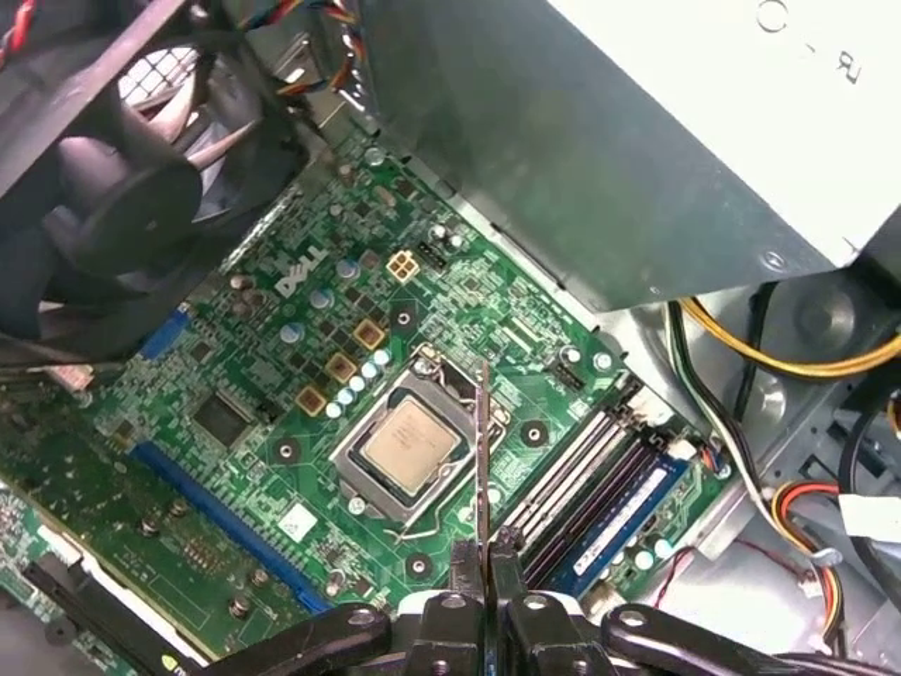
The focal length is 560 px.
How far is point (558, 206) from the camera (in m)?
0.18
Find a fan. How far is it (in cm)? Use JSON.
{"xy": [127, 200], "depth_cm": 12.5}
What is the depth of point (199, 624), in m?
0.17
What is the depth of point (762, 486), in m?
0.24
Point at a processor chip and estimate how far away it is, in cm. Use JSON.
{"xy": [411, 442], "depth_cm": 23.3}
